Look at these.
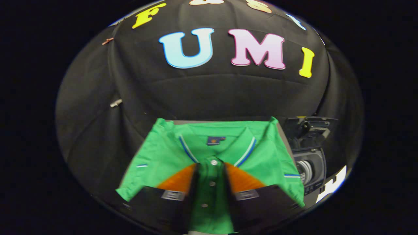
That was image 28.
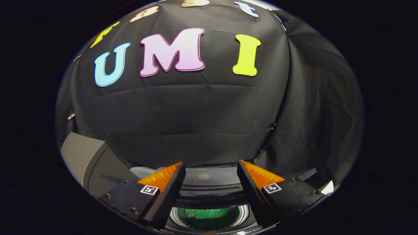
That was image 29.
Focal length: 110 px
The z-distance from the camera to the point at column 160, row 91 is 514 millimeters.
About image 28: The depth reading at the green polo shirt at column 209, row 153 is 204 millimeters.
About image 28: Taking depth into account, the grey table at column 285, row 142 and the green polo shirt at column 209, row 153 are 187 millimeters apart.
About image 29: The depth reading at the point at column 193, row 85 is 528 millimeters.
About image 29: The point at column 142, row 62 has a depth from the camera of 399 millimeters.
